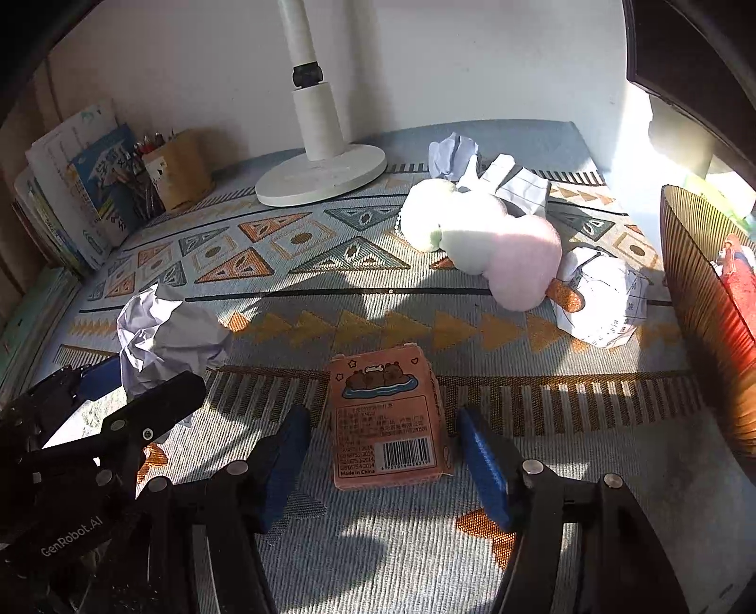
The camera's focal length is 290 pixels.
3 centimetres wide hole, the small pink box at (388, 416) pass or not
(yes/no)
No.

